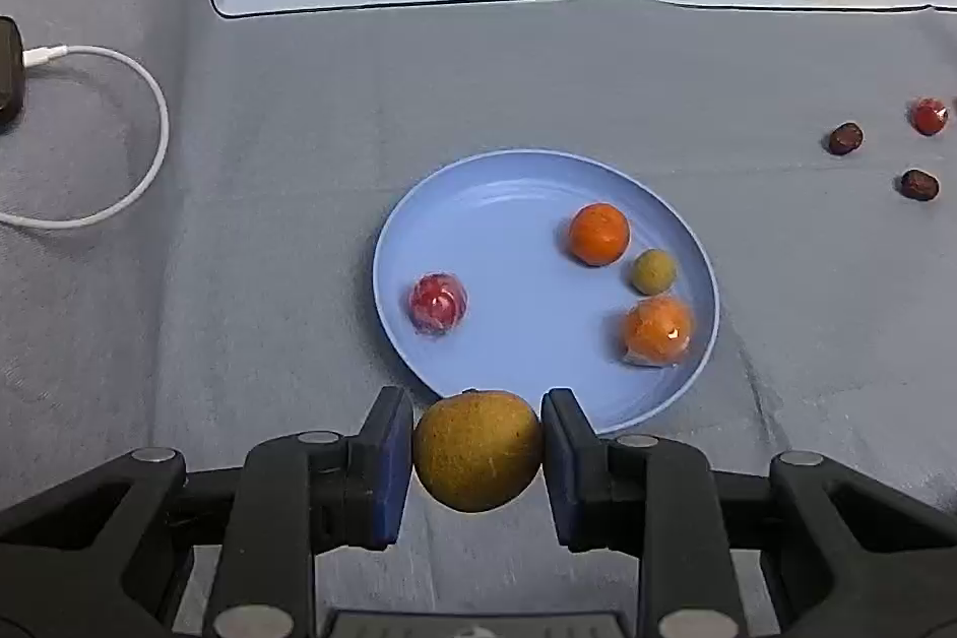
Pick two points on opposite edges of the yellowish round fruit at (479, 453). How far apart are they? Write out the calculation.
Actual span ≈ 2.2 cm
Opposite edges: (459, 395), (498, 506)
Apparent span = √((498 - 459)² + (506 - 395)²) = 118 px
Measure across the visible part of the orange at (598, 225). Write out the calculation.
Actual span ≈ 3.7 cm
Opposite edges: (598, 203), (598, 265)
Apparent span = 265 - 203 = 62 px
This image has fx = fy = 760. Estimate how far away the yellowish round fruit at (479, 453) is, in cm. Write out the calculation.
Depth = focal length × actual span / apparent span = 760 × 2.2 / 118 = 14.2 cm
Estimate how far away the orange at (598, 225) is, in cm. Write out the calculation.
Depth = focal length × actual span / apparent span = 760 × 3.7 / 62 = 45.4 cm
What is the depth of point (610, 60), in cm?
59.3
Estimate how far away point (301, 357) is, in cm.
40.6
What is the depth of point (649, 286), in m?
0.442
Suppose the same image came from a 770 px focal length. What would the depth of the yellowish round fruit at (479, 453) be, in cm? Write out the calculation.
Depth = focal length × actual span / apparent span = 770 × 2.2 / 118 = 14.4 cm
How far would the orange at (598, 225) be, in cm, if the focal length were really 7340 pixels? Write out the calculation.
Depth = focal length × actual span / apparent span = 7340 × 3.7 / 62 = 438.0 cm
